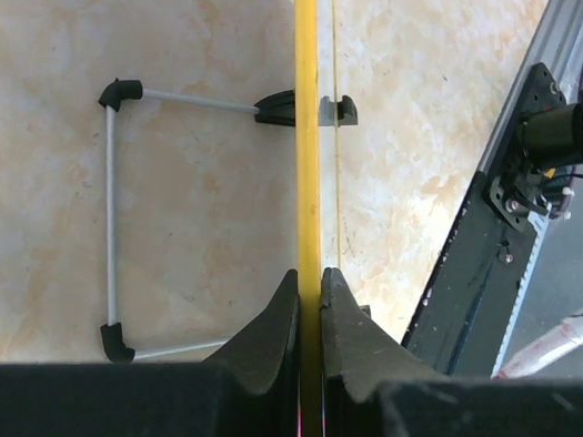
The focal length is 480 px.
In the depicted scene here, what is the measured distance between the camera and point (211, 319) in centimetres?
30.1

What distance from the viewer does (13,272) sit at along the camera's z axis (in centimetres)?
24.4

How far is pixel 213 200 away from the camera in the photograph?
307 mm

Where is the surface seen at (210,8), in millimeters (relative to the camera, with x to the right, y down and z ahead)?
(-52, -137, 313)

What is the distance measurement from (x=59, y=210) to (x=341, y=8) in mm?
259

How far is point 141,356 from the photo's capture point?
275 millimetres

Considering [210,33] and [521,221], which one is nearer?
[210,33]

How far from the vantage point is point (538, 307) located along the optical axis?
506 mm

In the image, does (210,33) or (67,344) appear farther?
(210,33)

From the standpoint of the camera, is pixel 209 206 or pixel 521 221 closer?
pixel 209 206

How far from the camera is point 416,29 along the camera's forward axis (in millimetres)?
429

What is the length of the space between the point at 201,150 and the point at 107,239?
0.08 metres

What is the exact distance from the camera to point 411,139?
0.41 metres

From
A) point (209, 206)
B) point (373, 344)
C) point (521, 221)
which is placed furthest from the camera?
point (521, 221)

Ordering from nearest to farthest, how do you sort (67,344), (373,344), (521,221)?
1. (373,344)
2. (67,344)
3. (521,221)

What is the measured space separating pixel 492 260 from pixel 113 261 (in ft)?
1.17

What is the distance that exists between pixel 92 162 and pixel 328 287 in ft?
0.64

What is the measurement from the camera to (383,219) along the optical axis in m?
0.39

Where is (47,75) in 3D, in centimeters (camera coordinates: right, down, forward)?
(-12.8, -7.5, 25.7)

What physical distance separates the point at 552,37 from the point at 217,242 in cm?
50.6

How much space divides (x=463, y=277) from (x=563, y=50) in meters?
0.35

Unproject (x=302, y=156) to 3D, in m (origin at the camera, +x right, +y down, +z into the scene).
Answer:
(0.003, -0.015, 0.119)

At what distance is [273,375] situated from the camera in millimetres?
72
